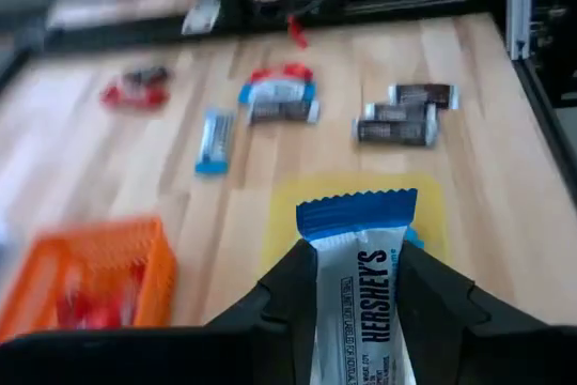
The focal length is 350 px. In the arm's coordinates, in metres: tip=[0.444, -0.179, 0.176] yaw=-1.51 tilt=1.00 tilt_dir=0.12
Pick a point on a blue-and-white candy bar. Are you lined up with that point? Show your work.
Blue-and-white candy bar: at (356, 257)
Going straight down, the gripper lands at: (356, 256)
Offset right in the picture: about 0.000 m
Offset up in the picture: about -0.006 m
Picture right, in the arm's axes = (cos(yaw), sin(yaw)) = (cos(-1.51), sin(-1.51)) = (0.061, -0.998)
Picture up, in the arm's axes = (-sin(yaw), cos(yaw)) = (0.998, 0.061)
Move = offset right * picture right + offset up * picture up = 0.000 * (0.061, -0.998) + (-0.006) * (0.998, 0.061) = (-0.006, 0.000) m
New position = tip + move = (0.444, -0.179) + (-0.006, 0.000) = (0.438, -0.179) m
Length of the move = sqrt((-0.006)^2 + 0.000^2) = 0.006 m
Lined up (within 0.02 m)? 0.006 < 0.02, so yes
